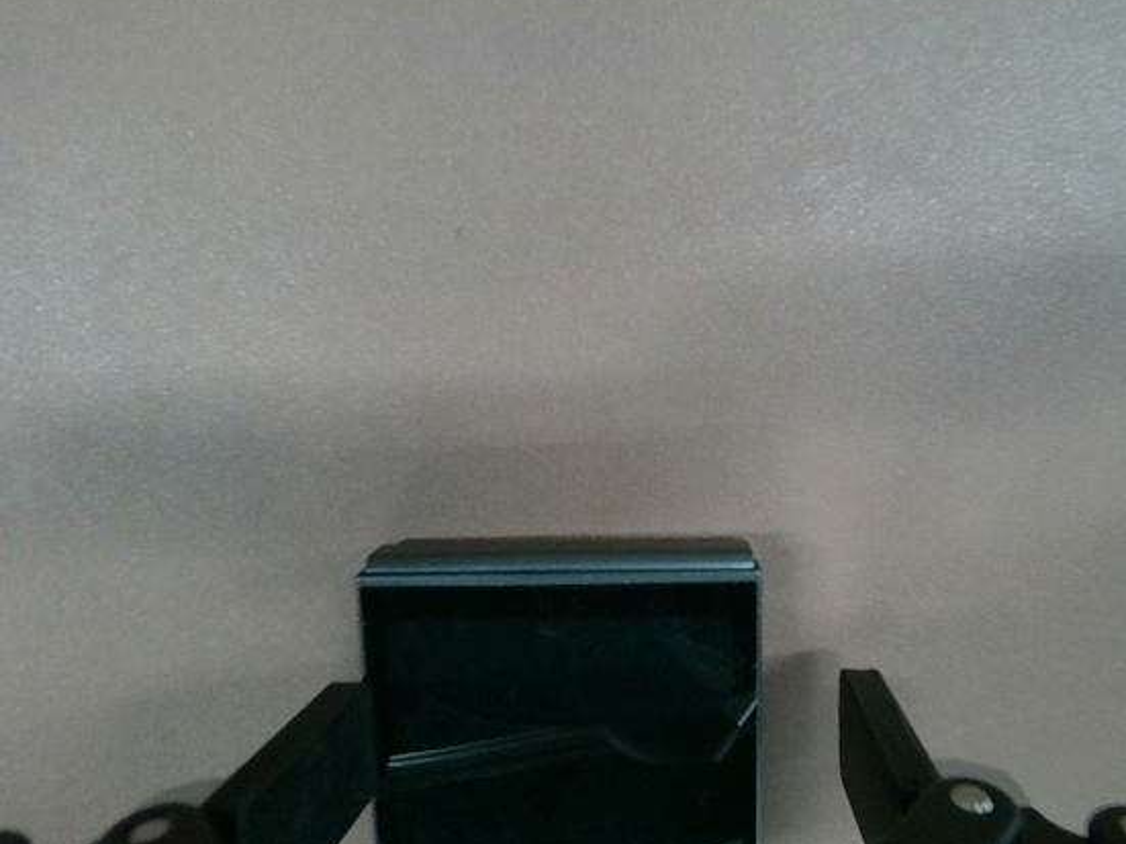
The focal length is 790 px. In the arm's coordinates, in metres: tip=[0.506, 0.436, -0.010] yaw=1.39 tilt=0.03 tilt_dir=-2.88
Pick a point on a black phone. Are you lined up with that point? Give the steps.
Black phone: at (563, 714)
Going straight down, the gripper lands at: (606, 687)
Offset right in the image ~ -0.005 m
Offset up in the image ~ 0.007 m, ignoring height (the point only appears below the landing spot because of the viewpoint)
Image right, in the arm's axes = (cos(yaw), sin(yaw)) = (cos(1.39), sin(1.39)) = (0.180, 0.984)
Image up, in the arm's axes = (-sin(yaw), cos(yaw)) = (-0.984, 0.180)
Move = offset right * image right + offset up * image up = -0.005 * (0.180, 0.984) + 0.007 * (-0.984, 0.180) = (-0.008, -0.004) m
New position = tip + move = (0.506, 0.436) + (-0.008, -0.004) = (0.498, 0.432) m
Distance to move = sqrt((-0.008)**2 + (-0.004)**2) = 0.009 m
Lined up (within 0.02 m)? 0.009 < 0.02, so yes
